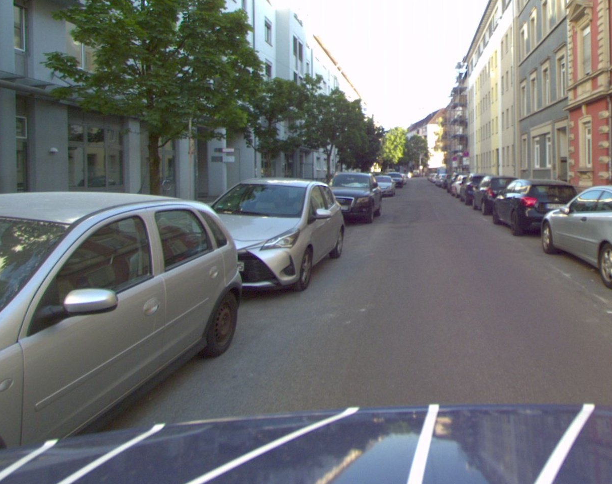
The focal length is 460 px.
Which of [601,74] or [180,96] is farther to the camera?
[601,74]

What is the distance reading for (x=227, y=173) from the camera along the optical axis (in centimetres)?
2609

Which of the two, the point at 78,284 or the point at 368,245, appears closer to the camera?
the point at 78,284

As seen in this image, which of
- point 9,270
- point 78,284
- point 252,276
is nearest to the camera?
point 9,270

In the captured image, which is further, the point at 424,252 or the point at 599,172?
the point at 599,172

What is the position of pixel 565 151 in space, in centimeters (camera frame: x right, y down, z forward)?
(1232, -413, 1919)

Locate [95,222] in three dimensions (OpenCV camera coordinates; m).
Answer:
(-1.39, -0.17, 3.80)

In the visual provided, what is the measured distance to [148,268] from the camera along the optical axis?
3.65 meters

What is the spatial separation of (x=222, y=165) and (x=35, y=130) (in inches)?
486

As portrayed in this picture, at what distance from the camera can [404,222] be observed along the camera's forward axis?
50.8 ft

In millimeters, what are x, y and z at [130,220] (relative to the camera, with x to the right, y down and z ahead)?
(-1250, -194, 4042)

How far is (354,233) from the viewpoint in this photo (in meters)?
13.6

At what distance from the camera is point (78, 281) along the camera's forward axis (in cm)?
316

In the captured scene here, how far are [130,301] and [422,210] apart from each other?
57.4ft

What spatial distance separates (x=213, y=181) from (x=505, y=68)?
2170 centimetres

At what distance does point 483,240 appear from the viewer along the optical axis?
35.2 ft

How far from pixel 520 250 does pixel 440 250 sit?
1.73 m

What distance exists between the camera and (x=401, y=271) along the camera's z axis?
311 inches

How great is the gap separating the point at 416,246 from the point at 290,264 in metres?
4.70

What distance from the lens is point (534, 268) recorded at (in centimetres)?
746

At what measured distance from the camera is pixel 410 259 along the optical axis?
8.84 meters

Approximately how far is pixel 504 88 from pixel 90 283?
33.8m

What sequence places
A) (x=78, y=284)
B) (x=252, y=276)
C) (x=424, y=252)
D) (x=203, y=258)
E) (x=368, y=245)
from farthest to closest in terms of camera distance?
(x=368, y=245), (x=424, y=252), (x=252, y=276), (x=203, y=258), (x=78, y=284)
